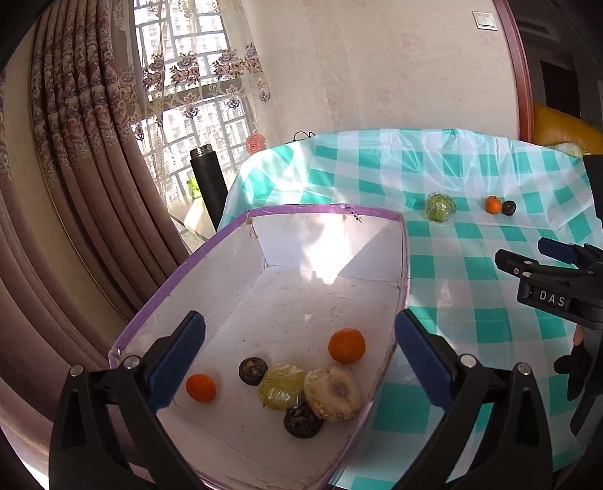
Prompt: Say whether the spot at pixel (x=417, y=155) sits closer to the lens than the spot at pixel (x=293, y=326) does. (Y/N)
Response: N.

Prompt: Say whether the spot at pixel (x=463, y=314) sits closer to the lens than the spot at pixel (x=359, y=196) does. (Y/N)
Response: Y.

Prompt: Say whether the spot at pixel (x=462, y=138) sits closer to the lens than the spot at pixel (x=391, y=274) does. (Y/N)
Response: N.

Prompt: Distance from camera to the spot at pixel (x=309, y=131): does it exceed 1500 mm? (Y/N)
Response: N.

Prompt: Calculate the distance from the spot at pixel (x=391, y=274) to the spot at pixel (x=359, y=196). No need to be exact. Use a full sentence.
Response: The distance separating the spot at pixel (x=391, y=274) and the spot at pixel (x=359, y=196) is roughly 202 mm.

Prompt: Using depth, how far is the spot at pixel (x=417, y=155) from the spot at pixel (x=309, y=131)? No need to be exact. Use a full sentence.
Response: The real-world distance between the spot at pixel (x=417, y=155) and the spot at pixel (x=309, y=131) is approximately 654 mm.

